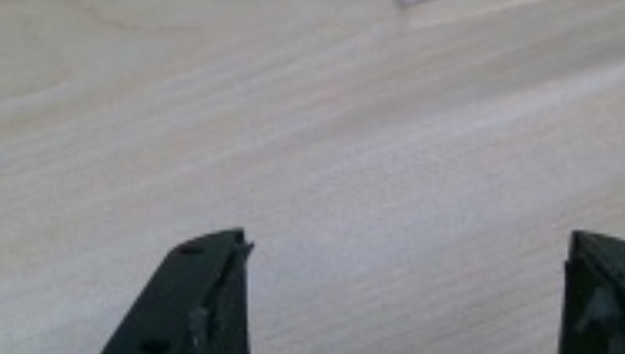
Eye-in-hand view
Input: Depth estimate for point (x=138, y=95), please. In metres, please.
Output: 0.165 m
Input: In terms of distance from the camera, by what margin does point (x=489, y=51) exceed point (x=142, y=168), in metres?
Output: 0.024 m
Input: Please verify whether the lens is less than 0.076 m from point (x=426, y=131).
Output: No
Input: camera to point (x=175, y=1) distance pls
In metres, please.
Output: 0.182 m
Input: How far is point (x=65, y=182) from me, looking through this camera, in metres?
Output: 0.151 m
